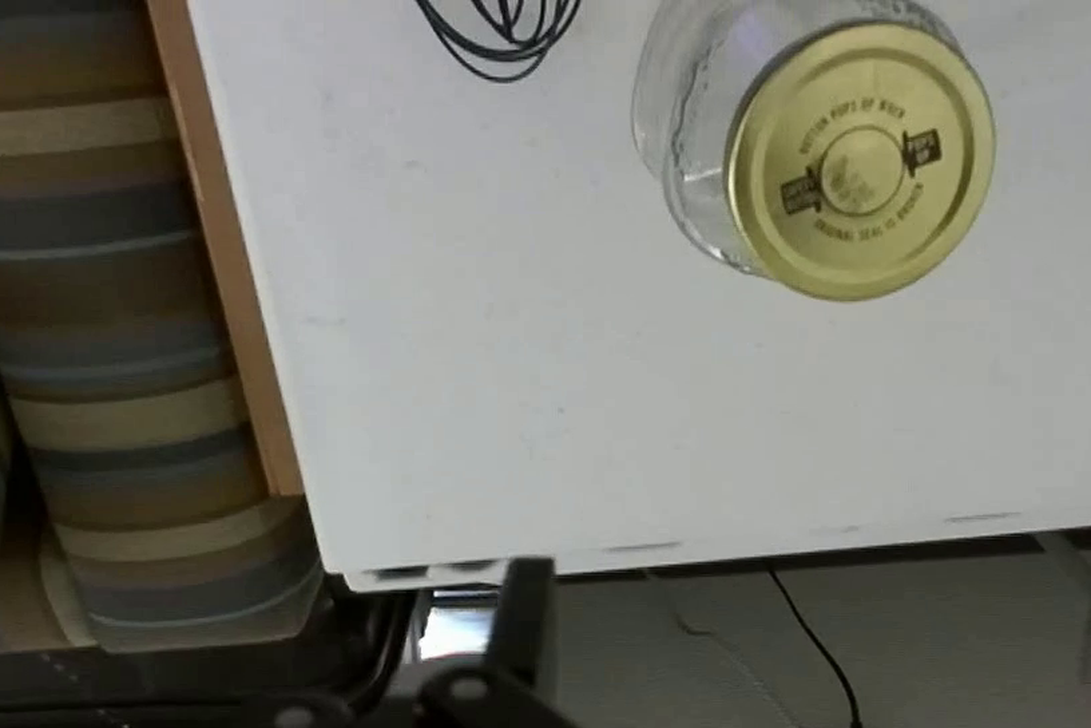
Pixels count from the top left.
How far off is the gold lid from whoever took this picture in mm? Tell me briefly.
Approximately 240 millimetres.

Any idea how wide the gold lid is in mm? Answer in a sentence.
It's about 67 millimetres across.

